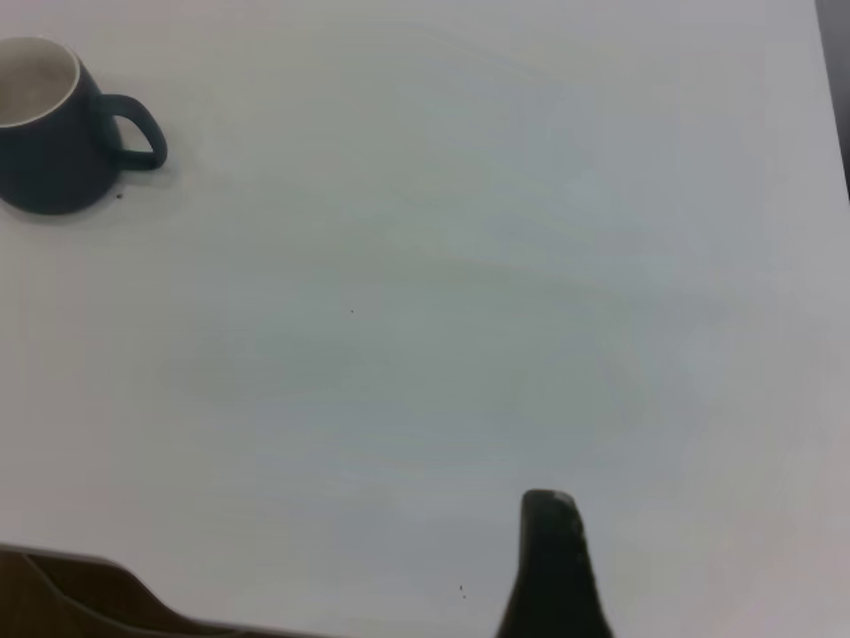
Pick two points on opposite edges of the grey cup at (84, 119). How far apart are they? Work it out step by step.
Actual size ~ 9.9 cm
Endpoints: (84, 65), (84, 209)
Size in the image = 209 - 65 = 144 px
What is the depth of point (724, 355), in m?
0.52
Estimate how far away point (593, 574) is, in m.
0.45
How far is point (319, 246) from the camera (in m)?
0.56
